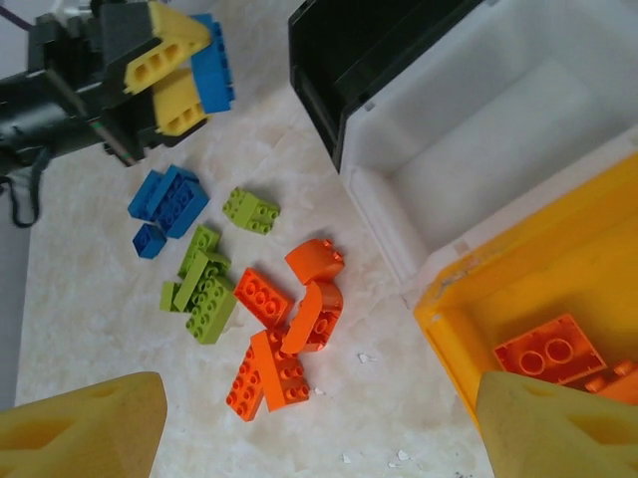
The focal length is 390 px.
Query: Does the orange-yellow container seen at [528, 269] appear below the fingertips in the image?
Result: no
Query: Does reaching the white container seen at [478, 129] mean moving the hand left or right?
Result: right
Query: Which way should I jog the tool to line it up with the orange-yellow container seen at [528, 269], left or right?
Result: right
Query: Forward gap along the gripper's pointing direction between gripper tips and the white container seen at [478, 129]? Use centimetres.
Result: 22.8
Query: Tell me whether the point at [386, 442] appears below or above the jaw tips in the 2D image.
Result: below
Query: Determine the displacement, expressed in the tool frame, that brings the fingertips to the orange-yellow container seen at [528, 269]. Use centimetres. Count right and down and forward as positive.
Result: (12.7, 4.5, 13.7)
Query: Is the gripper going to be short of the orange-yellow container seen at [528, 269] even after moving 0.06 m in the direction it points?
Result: yes
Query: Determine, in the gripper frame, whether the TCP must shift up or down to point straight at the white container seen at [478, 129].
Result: up
